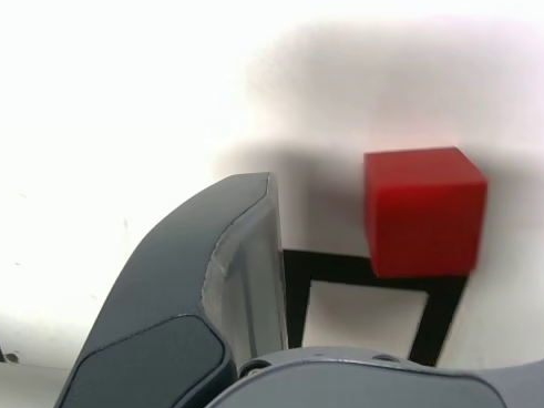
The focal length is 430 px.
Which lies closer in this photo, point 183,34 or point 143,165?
point 183,34

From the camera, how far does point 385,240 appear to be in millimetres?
169

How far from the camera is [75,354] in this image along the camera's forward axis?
266 millimetres

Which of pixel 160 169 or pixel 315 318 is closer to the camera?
pixel 160 169

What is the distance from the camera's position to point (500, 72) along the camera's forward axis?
0.17m

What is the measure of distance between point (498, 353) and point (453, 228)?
122 mm

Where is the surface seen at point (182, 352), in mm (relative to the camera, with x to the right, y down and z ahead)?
(-14, 24, 69)

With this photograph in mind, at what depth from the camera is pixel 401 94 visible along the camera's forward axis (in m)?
0.18

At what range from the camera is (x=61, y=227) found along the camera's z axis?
0.22m

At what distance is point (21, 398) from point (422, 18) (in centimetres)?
33.2

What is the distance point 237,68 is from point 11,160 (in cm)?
12.0

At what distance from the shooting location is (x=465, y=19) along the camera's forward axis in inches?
6.58

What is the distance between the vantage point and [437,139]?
0.19 meters

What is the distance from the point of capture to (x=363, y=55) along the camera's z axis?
0.577 ft

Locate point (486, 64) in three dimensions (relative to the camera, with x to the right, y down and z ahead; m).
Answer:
(0.086, -0.056, 0.174)

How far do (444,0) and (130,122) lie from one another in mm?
139
